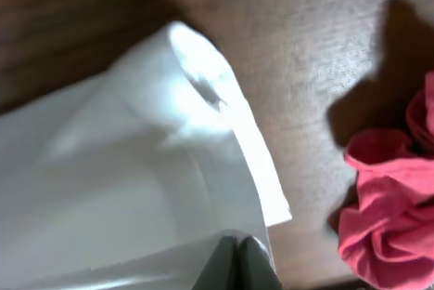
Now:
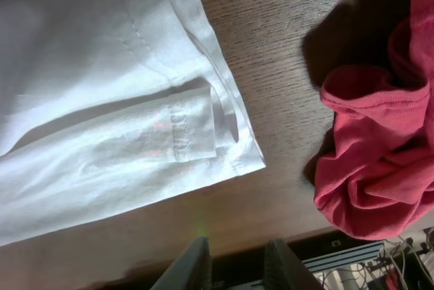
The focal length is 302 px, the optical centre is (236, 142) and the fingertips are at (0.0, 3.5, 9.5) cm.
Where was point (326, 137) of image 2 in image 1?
[350, 190]
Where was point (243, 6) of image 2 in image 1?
[275, 84]
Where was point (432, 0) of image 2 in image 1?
out of view
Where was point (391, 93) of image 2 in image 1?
[411, 160]
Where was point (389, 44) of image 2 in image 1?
[407, 113]
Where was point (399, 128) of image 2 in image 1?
[420, 187]
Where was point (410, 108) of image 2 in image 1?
[430, 173]
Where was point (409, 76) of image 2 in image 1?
[428, 144]
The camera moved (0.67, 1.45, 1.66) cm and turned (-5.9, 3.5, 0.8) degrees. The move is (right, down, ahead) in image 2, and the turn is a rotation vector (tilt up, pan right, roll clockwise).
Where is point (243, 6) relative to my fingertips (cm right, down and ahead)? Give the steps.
Match in image 1: (275, 84)
Lens distortion: small
Corrected for the turn = (275, 84) rotated by (5.9, -3.5, -0.8) degrees = (256, 51)
Disparity in y = 51 − 6 = 45 px
Pixels from centre = 51 − 142 = -91 px
Depth = (focal length × move down − pixels from centre × move ahead) ÷ disparity = (302 × 1.45 − (-91) × 1.66) ÷ 45 = (437.9 − (-151.06)) ÷ 45 = 588.96 ÷ 45 = 13.1 cm
Right of the camera = (x − centre x) × depth ÷ focal length = (243 − 236) × 13.1 ÷ 302 = 0.3 cm
Down from the camera = (y − centre y) × depth ÷ focal length = (6 − 142) × 13.1 ÷ 302 = -5.9 cm
Offset = (right, down, depth) − fingertips = (0.3, -5.9, 13.1) − (0.0, 3.5, 9.5) = (0.3, -9.4, 3.6) cm
Between the fingers? no
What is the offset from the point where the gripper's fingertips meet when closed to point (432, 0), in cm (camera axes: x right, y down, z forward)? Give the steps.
Match in image 1: out of view, so can't triangulate
Depth ≈ 10.7 cm
Right of the camera = (x − centre x) × depth ÷ focal length = (432 − 236) × 10.7 ÷ 302 = 6.9 cm
Down from the camera = (y − centre y) × depth ÷ focal length = (0 − 142) × 10.7 ÷ 302 = -5.0 cm
Offset = (right, down, depth) − fingertips = (6.9, -5.0, 10.7) − (0.0, 3.5, 9.5) = (6.9, -8.5, 1.2) cm
Between the fingers? no
